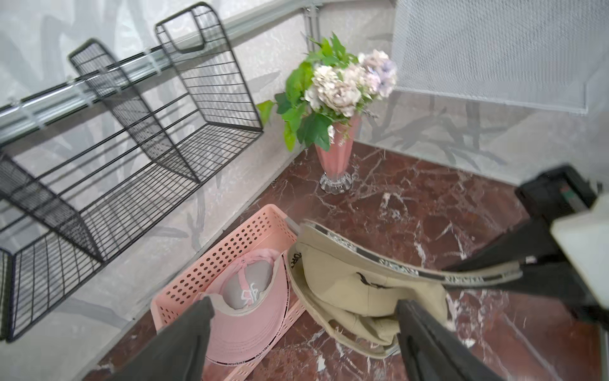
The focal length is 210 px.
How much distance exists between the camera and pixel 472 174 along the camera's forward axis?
57.3 cm

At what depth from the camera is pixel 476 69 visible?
495mm

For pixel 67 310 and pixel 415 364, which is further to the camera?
pixel 67 310

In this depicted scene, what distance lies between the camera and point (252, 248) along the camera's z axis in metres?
0.530

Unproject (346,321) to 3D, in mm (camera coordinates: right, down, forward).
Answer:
(58, 165, 286)

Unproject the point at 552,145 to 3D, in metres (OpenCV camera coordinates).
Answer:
(0.585, -0.096, 0.500)

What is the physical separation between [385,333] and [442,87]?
22.28 inches

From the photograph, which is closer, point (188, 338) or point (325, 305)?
point (188, 338)

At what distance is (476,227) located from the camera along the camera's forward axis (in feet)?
1.562

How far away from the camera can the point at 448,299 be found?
395 mm

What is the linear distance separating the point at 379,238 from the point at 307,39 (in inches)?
23.33

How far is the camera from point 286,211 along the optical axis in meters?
0.597

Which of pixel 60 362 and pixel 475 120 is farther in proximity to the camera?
pixel 475 120

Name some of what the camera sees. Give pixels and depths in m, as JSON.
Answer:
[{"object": "pink perforated basket", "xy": [230, 243], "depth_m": 0.480}]

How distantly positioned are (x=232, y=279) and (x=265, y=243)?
11.4cm

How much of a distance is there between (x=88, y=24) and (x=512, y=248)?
0.558 m

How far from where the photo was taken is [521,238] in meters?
0.149

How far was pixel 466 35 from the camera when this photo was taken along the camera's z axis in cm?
47.1
